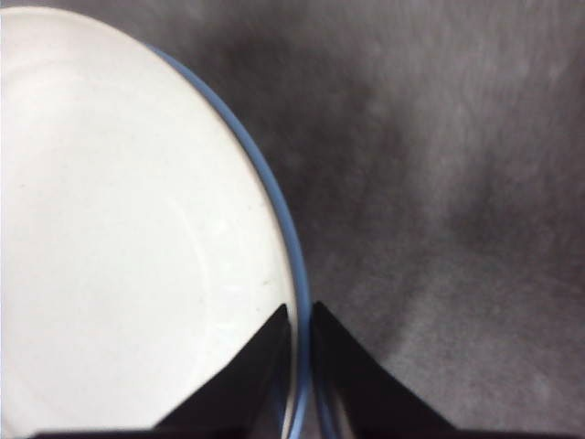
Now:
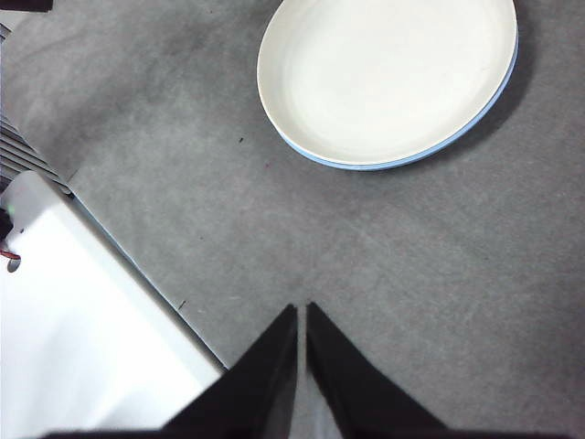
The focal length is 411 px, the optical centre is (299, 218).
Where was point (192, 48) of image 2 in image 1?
out of view
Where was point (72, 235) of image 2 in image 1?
out of view
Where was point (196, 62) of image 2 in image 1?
out of view
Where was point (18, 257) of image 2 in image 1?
out of view
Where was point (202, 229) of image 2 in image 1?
out of view
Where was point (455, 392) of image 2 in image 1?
out of view
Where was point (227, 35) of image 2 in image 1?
out of view
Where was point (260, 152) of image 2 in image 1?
out of view
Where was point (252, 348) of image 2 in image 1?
on the gripper
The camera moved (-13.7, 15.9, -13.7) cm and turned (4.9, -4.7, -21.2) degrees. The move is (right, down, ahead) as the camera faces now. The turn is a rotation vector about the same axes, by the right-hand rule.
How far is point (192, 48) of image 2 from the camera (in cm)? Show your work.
Match in image 1: out of view, so can't triangulate
Depth ≈ 46.1 cm
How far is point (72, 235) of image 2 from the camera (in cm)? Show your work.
Match in image 1: out of view, so can't triangulate
Depth ≈ 42.3 cm
